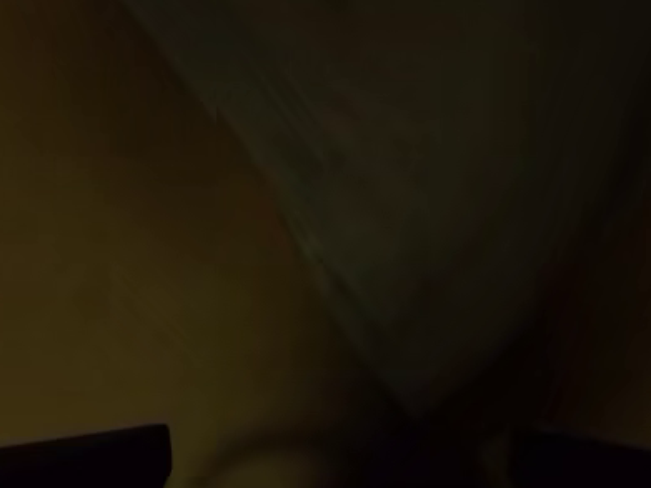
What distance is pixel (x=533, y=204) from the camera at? Around 147 mm.
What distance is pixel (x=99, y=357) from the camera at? Around 157 mm.
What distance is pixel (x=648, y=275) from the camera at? Around 153 mm.
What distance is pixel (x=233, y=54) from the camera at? Around 136 mm.
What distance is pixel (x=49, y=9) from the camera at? Around 130 mm.
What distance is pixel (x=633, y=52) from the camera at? Around 134 mm.
